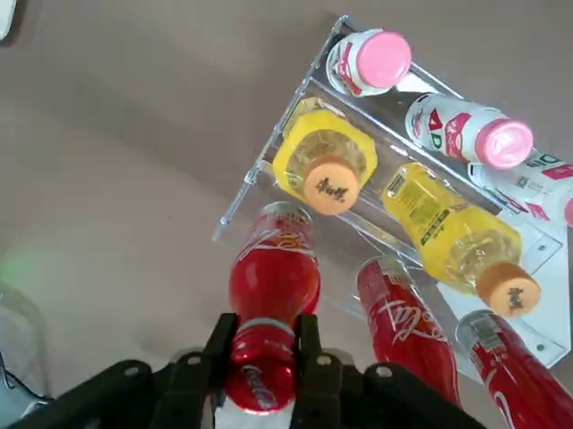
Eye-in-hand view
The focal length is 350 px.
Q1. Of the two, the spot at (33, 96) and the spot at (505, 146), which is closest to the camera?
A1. spot at (505, 146)

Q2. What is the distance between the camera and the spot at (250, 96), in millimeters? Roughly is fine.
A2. 457

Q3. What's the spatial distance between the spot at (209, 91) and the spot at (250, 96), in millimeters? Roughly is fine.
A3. 54

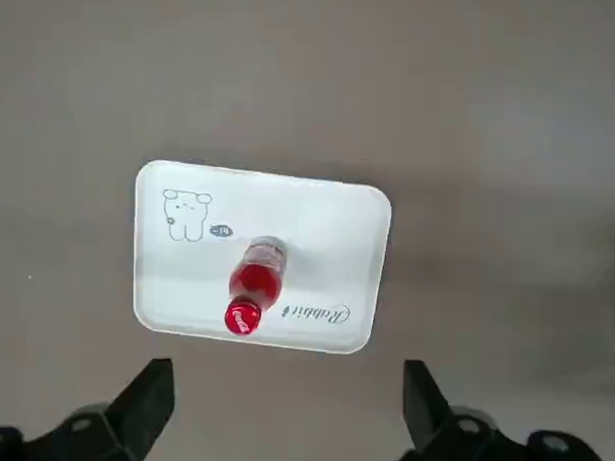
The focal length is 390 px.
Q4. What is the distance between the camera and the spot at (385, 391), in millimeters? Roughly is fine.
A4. 532

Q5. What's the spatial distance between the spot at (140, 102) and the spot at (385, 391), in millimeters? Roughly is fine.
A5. 481

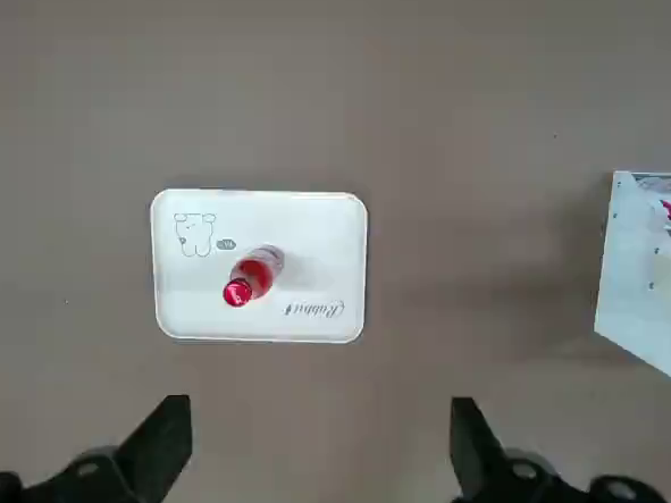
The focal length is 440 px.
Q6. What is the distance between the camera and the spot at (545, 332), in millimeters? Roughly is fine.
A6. 647

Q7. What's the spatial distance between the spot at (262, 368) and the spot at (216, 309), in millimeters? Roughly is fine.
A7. 115

